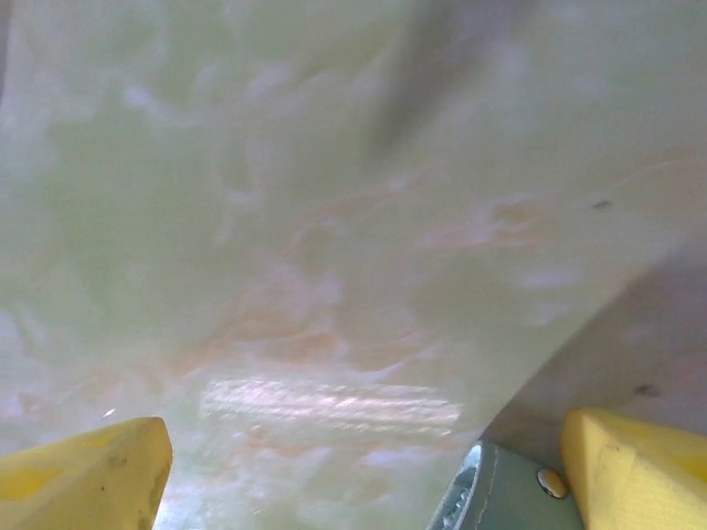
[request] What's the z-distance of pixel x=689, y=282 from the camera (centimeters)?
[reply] I'd say 8.5cm.
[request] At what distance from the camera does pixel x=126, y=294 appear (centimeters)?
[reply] Its depth is about 11.8cm.
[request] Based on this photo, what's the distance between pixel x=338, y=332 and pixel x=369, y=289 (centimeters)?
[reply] I get 1.4cm.
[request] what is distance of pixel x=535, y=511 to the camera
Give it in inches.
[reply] About 3.4in.
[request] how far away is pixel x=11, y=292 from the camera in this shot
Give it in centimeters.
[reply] 12.8cm or so.
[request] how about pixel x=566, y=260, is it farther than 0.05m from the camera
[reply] yes
